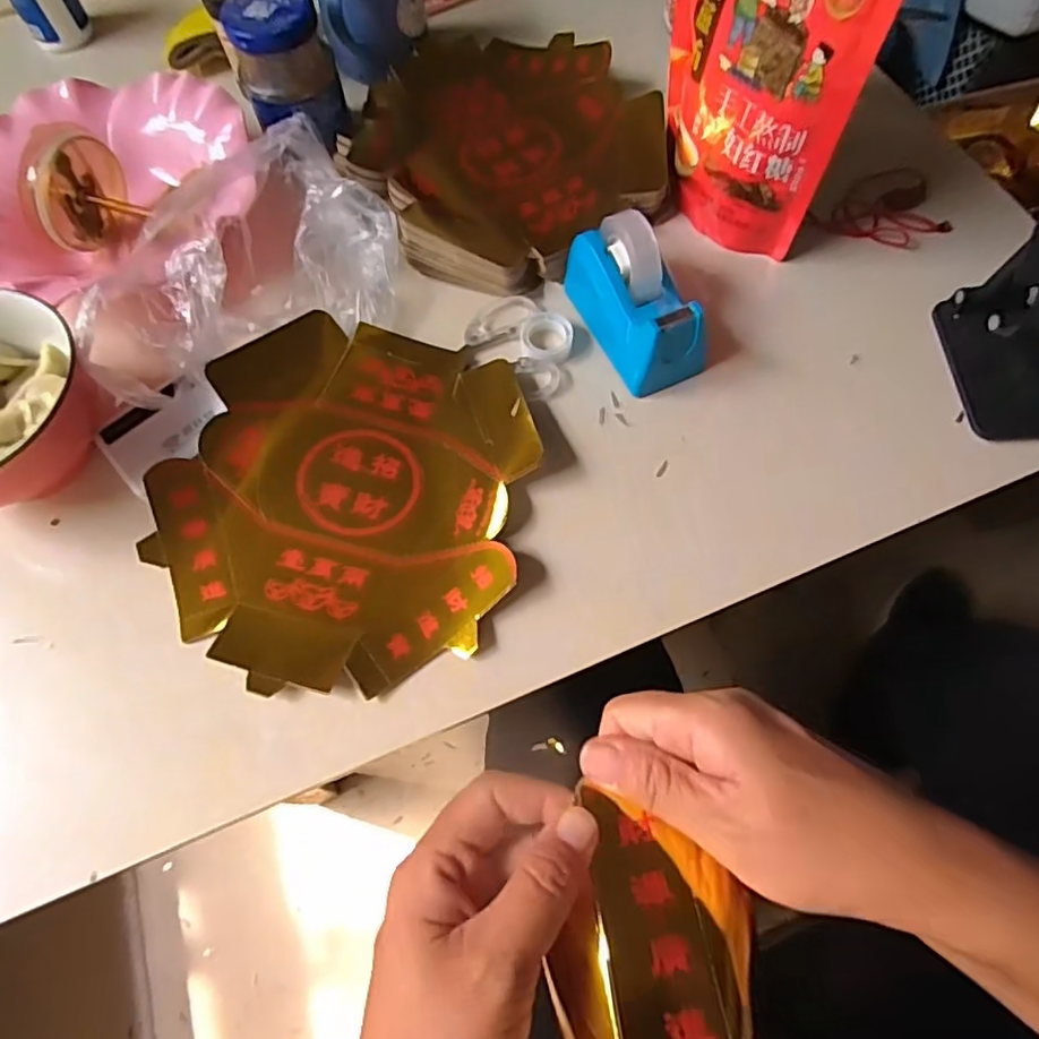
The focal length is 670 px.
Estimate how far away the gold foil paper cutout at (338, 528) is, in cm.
41.8
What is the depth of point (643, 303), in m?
0.41
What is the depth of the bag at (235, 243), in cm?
45.8
